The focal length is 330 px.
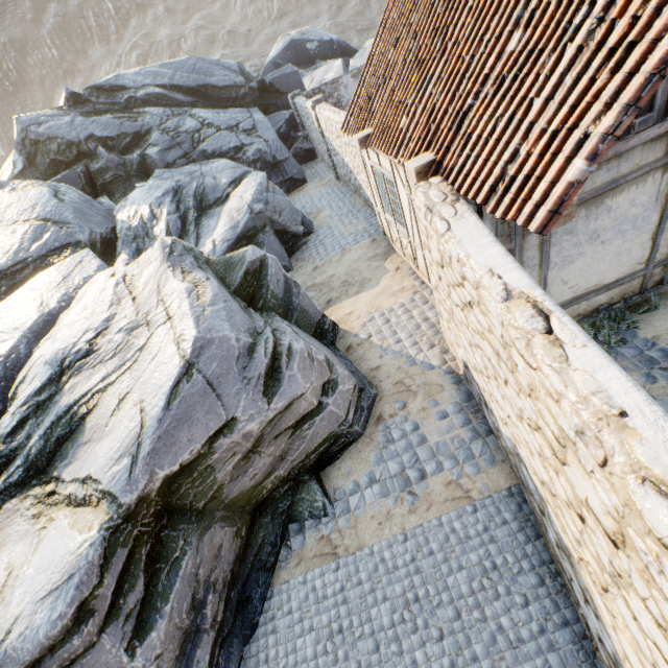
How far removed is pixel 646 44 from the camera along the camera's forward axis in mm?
2637

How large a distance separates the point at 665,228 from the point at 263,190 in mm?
10108

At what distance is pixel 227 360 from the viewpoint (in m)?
4.20

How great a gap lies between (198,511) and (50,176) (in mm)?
19326

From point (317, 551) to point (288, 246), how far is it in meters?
9.24

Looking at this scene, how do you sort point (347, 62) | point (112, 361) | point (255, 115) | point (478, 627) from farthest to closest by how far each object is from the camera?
1. point (347, 62)
2. point (255, 115)
3. point (112, 361)
4. point (478, 627)

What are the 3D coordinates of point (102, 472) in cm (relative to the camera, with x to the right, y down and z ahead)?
(-266, 159, 385)

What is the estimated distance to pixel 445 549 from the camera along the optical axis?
4.22 metres

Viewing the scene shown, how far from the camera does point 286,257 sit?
10.8m

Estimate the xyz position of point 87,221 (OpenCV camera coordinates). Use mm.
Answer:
(-7645, -3475, 10344)

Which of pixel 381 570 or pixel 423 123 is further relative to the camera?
pixel 423 123

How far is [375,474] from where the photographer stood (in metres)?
5.22

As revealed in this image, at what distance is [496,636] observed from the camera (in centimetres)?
354

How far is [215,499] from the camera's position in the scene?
4211 mm

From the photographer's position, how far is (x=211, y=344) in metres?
4.20

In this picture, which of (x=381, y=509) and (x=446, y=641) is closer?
(x=446, y=641)

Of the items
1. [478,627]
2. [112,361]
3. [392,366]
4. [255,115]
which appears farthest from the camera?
[255,115]

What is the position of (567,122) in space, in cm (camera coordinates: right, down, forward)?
(224, -203, 321)

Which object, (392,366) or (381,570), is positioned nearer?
(381,570)

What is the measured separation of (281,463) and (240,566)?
143 centimetres

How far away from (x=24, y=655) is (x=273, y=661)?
101 inches

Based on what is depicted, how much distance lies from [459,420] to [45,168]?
20.9 meters

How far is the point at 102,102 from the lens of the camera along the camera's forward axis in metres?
16.6
